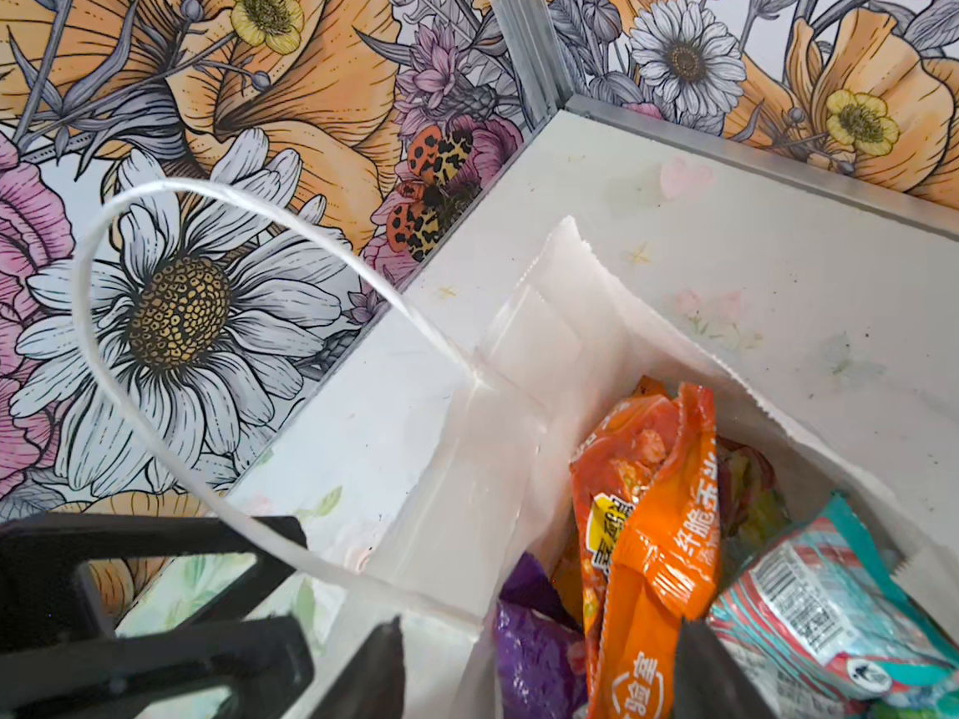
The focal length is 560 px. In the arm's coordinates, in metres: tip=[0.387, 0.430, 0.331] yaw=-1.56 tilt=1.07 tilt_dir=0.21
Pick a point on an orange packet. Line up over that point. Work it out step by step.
Orange packet: at (667, 551)
Where the gripper would land: (646, 684)
Error right in the picture ≈ 0.013 m
Error up in the picture ≈ 0.036 m
Picture right, in the arm's axes = (cos(yaw), sin(yaw)) = (cos(-1.56), sin(-1.56)) = (0.011, -1.000)
Picture up, in the arm's axes = (-sin(yaw), cos(yaw)) = (1.000, 0.011)
Move = error right · picture right + error up · picture up = 0.013 · (0.011, -1.000) + 0.036 · (1.000, 0.011) = (0.036, -0.013) m
New position = tip + move = (0.387, 0.430) + (0.036, -0.013) = (0.423, 0.417) m
Distance to move = √(0.036² + (-0.013)²) = 0.038 m
Lined up to begin with (within 0.02 m)? 0.038 ≥ 0.02, so no
